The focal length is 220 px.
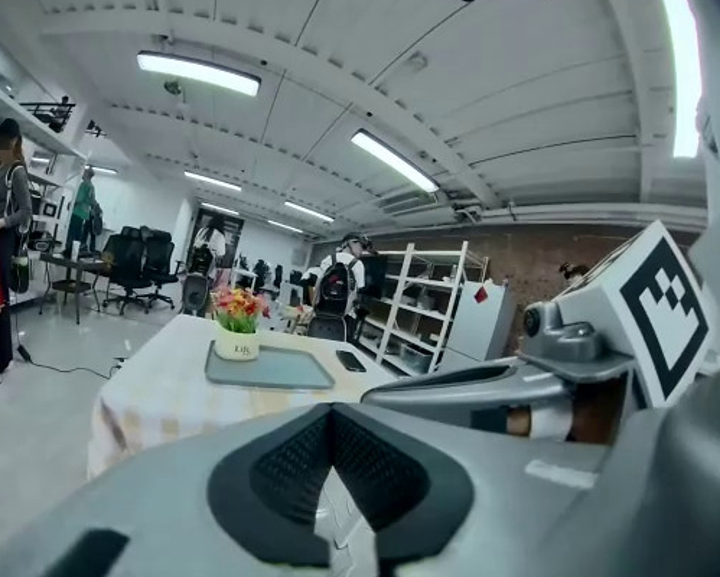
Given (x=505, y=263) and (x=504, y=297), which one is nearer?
(x=504, y=297)

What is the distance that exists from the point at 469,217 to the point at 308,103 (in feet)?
8.515

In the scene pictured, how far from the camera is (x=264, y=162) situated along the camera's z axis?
11.233ft

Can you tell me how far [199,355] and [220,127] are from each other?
3.644 meters

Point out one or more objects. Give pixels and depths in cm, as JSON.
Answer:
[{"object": "pot", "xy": [240, 329], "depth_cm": 52.5}]

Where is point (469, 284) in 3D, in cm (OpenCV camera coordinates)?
(133.3, -5.2, 257.1)

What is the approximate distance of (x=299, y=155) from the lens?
308.3cm

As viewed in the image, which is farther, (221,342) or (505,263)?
(505,263)

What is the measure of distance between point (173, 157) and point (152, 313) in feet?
11.679

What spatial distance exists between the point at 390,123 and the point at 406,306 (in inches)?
94.63

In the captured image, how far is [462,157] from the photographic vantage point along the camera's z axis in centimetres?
236.5

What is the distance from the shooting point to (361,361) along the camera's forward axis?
33.65 inches

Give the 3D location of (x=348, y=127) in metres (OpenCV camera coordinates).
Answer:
(-0.083, -1.943, 2.317)

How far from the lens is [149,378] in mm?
287

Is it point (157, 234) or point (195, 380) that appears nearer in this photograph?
point (195, 380)

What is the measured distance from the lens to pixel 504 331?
2.405 metres

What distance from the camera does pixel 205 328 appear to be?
656mm

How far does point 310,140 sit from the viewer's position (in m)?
2.678
